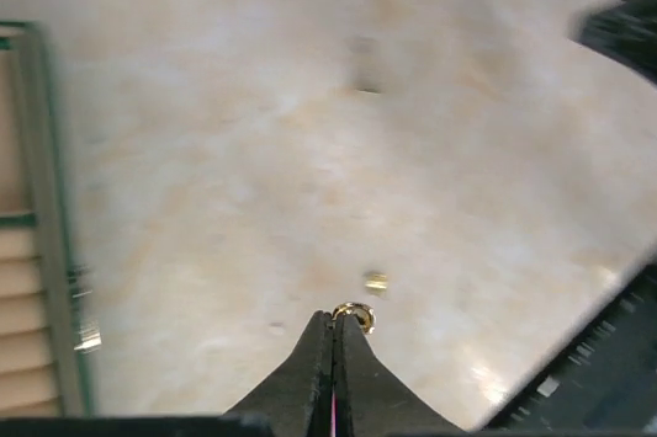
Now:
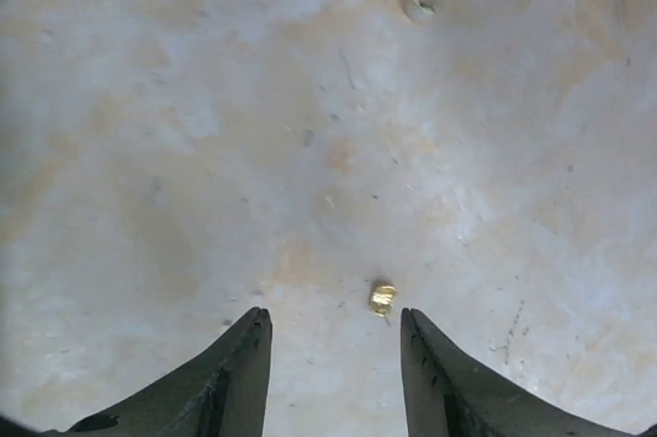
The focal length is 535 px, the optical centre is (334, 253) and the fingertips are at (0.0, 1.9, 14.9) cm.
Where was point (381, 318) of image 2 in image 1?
[376, 298]
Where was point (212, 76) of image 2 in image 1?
[241, 160]
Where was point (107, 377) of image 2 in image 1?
[204, 381]
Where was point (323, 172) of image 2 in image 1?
[323, 209]
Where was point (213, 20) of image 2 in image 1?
[236, 124]
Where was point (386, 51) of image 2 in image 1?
[347, 122]
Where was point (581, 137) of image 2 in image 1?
[481, 150]
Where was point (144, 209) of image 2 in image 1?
[212, 258]
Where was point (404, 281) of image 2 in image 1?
[386, 269]
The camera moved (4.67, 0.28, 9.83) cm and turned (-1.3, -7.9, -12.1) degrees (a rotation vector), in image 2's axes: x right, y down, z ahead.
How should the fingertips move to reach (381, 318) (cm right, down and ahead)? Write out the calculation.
Same point in image 1: (376, 298)
Lens distortion: small
Corrected for the turn = (376, 298) rotated by (1.3, 7.9, 12.1) degrees = (441, 302)
Shift in x = 441 - 381 = 60 px
Pixels from centre = 441 - 334 = 107 px
Depth = (focal length × move right - pixels from centre × move ahead) / shift = (535 × 4.67 - 107 × 9.83) / 60 = (2498.45 - 1051.81) / 60 = 1446.64 / 60 = 24.1 cm
Right of the camera = (x - centre x) × depth / focal length = (381 - 334) × 24.1 / 535 = 2.1 cm
Down from the camera = (y - centre y) × depth / focal length = (318 - 253) × 24.1 / 535 = 2.9 cm
Offset = (right, down, depth) - fingertips = (2.1, 2.9, 24.1) - (0.0, 1.9, 14.9) = (2.1, 1.0, 9.2) cm
Would the fingertips close on that exact spot? no
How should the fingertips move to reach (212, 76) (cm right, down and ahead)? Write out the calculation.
Same point in image 1: (241, 160)
Lens distortion: small
Corrected for the turn = (241, 160) rotated by (1.3, 7.9, 12.1) degrees = (337, 139)
Shift in x = 337 - 212 = 125 px
Pixels from centre = 337 - 334 = 3 px
Depth = (focal length × move right - pixels from centre × move ahead) / shift = (535 × 4.67 - 3 × 9.83) / 125 = (2498.45 - 29.49) / 125 = 2468.96 / 125 = 19.8 cm
Right of the camera = (x - centre x) × depth / focal length = (212 - 334) × 19.8 / 535 = -4.5 cm
Down from the camera = (y - centre y) × depth / focal length = (76 - 253) × 19.8 / 535 = -6.6 cm
Offset = (right, down, depth) - fingertips = (-4.5, -6.6, 19.8) - (0.0, 1.9, 14.9) = (-4.5, -8.5, 4.9) cm
Would the fingertips close on that exact spot? no
